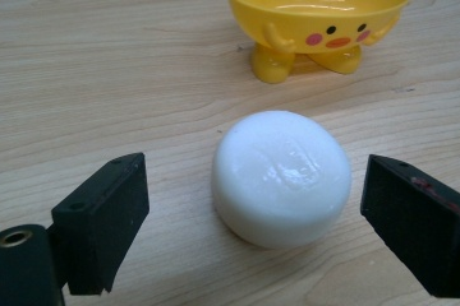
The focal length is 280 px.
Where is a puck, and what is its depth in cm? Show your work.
Position in the image: (281, 177)
Endpoints: (212, 179), (350, 179)
Span in the image = 350 − 212 = 138 px
Physical span ≈ 6.1 cm
Distance from the camera = focal length × physical span / span in the image = 280 × 6.1 / 138 = 12.4 cm
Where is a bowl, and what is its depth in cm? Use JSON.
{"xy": [314, 24], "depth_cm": 16.1}
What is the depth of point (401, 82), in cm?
21.7
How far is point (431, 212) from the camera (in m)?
0.07
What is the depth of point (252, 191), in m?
0.12
